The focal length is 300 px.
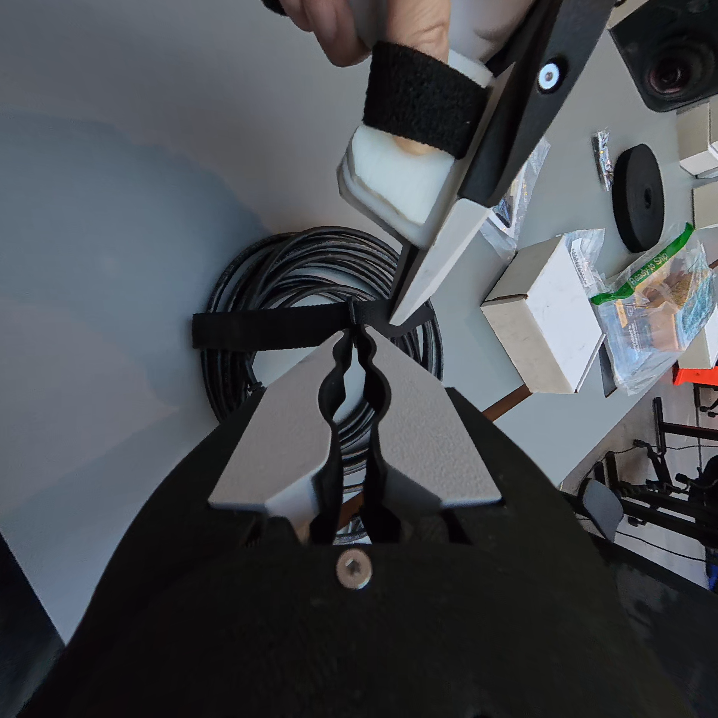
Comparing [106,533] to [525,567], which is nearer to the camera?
[525,567]

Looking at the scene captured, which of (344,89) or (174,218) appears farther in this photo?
(344,89)

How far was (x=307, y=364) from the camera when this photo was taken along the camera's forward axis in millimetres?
108

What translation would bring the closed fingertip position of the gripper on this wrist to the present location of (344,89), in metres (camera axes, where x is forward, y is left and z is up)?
(0.100, 0.011, 0.214)

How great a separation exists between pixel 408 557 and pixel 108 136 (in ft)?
0.84

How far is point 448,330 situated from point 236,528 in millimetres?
299

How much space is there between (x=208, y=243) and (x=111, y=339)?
84 millimetres

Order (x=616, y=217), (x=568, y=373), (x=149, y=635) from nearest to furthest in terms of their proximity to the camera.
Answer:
1. (x=149, y=635)
2. (x=568, y=373)
3. (x=616, y=217)

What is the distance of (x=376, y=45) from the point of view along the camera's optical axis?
0.304 ft

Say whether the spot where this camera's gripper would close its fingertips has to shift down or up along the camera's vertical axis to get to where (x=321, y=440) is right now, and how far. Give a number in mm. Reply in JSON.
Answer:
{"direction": "down", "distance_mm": 34}

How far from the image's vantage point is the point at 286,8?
10.7 cm

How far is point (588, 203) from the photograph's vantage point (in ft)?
1.59

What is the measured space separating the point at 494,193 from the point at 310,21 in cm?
8.9

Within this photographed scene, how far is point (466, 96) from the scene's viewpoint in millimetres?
98

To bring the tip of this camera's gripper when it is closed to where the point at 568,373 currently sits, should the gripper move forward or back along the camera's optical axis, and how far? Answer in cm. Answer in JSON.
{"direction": "forward", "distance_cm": 20.2}

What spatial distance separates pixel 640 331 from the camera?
519mm

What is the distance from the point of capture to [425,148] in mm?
109

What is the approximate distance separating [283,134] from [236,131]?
35 millimetres

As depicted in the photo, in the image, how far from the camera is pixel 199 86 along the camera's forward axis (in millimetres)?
199

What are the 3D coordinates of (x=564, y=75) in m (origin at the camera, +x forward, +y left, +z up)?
(0.088, -0.060, 0.083)

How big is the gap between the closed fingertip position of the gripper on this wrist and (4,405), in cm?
18.5

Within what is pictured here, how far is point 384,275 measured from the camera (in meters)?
0.26

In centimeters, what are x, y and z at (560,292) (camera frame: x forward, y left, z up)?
(34.2, -22.8, 7.6)

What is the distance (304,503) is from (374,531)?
0.23m

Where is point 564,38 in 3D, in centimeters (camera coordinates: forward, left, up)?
(8.3, -5.7, 8.8)

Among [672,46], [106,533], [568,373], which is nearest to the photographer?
[672,46]

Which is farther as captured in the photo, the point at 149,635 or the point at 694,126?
the point at 694,126
